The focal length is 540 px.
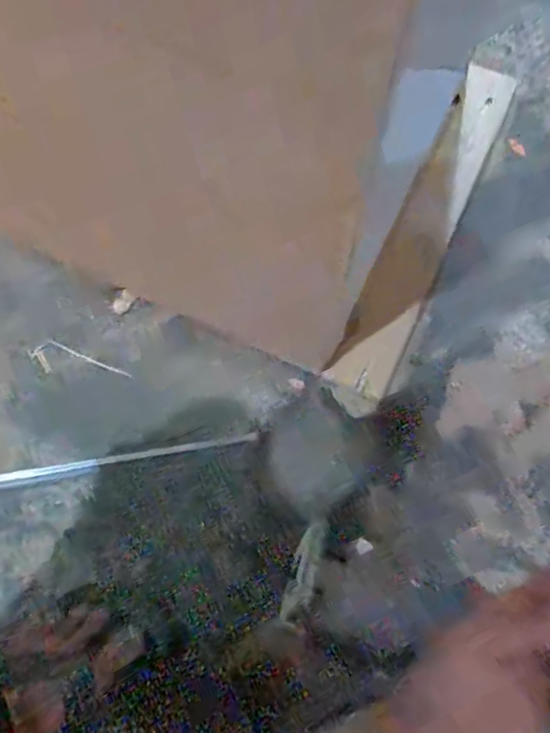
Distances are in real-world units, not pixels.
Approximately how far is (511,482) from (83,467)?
454mm

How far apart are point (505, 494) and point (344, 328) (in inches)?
9.61

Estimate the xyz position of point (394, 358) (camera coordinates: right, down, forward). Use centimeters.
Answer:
(13.5, -0.9, 61.5)

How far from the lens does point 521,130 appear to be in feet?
2.387

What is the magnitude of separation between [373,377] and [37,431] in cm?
39.0

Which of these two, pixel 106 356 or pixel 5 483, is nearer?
pixel 5 483

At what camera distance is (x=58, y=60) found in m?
0.624

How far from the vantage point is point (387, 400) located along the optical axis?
1.967ft

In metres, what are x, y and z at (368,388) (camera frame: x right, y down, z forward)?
(0.104, 0.025, 0.604)

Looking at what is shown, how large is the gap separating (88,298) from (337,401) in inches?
12.41

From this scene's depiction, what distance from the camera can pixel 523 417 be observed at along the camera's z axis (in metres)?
0.592

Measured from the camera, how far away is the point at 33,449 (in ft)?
2.049

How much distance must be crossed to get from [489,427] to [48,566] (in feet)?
1.603

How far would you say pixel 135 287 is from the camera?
0.642m

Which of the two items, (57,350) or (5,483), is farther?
(57,350)

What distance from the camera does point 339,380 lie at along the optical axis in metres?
0.610

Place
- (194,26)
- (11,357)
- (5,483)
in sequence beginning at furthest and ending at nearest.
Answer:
(11,357) → (5,483) → (194,26)

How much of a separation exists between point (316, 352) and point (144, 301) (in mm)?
212

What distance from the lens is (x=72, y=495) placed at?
580 millimetres

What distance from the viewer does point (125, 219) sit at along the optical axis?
63.7 centimetres

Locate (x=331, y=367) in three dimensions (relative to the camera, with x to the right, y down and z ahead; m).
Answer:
(0.064, 0.001, 0.612)

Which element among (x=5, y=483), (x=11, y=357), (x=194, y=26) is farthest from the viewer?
(x=11, y=357)
